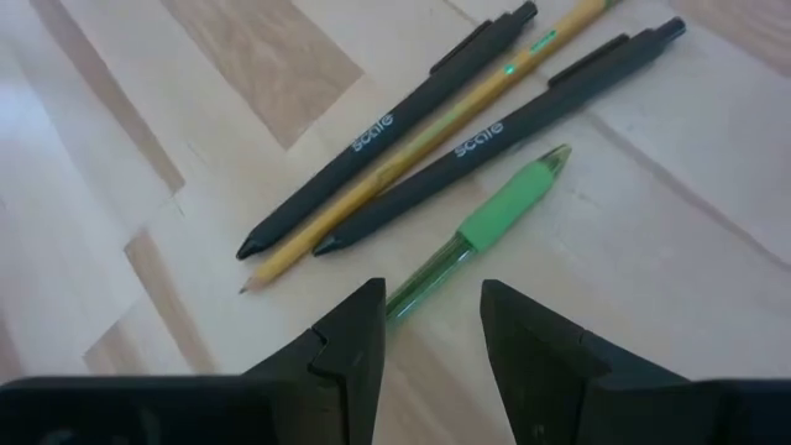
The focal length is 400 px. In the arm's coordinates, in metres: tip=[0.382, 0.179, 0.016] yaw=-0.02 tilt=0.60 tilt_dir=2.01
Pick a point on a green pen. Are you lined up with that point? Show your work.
Green pen: at (490, 221)
Where the gripper would land, going straight down: (453, 294)
Offset right in the picture ≈ 0.015 m
Offset up in the picture ≈ 0.023 m
Picture right, in the arm's axes = (cos(yaw), sin(yaw)) = (cos(-0.02), sin(-0.02)) = (1.000, -0.020)
Picture up, in the arm's axes = (-sin(yaw), cos(yaw)) = (0.020, 1.000)
Move = offset right × picture right + offset up × picture up = 0.015 × (1.000, -0.020) + 0.023 × (0.020, 1.000) = (0.015, 0.023) m
New position = tip + move = (0.382, 0.179) + (0.015, 0.023) = (0.397, 0.202) m
Length of the move = √(0.015² + 0.023²) = 0.027 m
Lined up (within 0.02 m)? 0.027 ≥ 0.02, so no
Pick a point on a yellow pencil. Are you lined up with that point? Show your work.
Yellow pencil: at (270, 272)
Where the gripper would land, going straight down: (453, 294)
Offset right in the picture ≈ -0.070 m
Offset up in the picture ≈ 0.009 m
Picture right, in the arm's axes = (cos(yaw), sin(yaw)) = (cos(-0.02), sin(-0.02)) = (1.000, -0.020)
Picture up, in the arm's axes = (-sin(yaw), cos(yaw)) = (0.020, 1.000)
Move = offset right × picture right + offset up × picture up = -0.070 × (1.000, -0.020) + 0.009 × (0.020, 1.000) = (-0.070, 0.010) m
New position = tip + move = (0.382, 0.179) + (-0.070, 0.010) = (0.312, 0.189) m
Length of the move = √((-0.070)² + 0.010²) = 0.071 m
Lined up (within 0.02 m)? 0.071 ≥ 0.02, so no
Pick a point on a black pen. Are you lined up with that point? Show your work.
Black pen: at (624, 55)
Where the gripper would land, going straight down: (453, 294)
Offset right in the picture ≈ 0.059 m
Offset up in the picture ≈ 0.077 m
Picture right, in the arm's axes = (cos(yaw), sin(yaw)) = (cos(-0.02), sin(-0.02)) = (1.000, -0.020)
Picture up, in the arm's axes = (-sin(yaw), cos(yaw)) = (0.020, 1.000)
Move = offset right × picture right + offset up × picture up = 0.059 × (1.000, -0.020) + 0.077 × (0.020, 1.000) = (0.061, 0.076) m
New position = tip + move = (0.382, 0.179) + (0.061, 0.076) = (0.443, 0.255) m
Length of the move = √(0.061² + 0.076²) = 0.097 m
Lined up (within 0.02 m)? 0.097 ≥ 0.02, so no
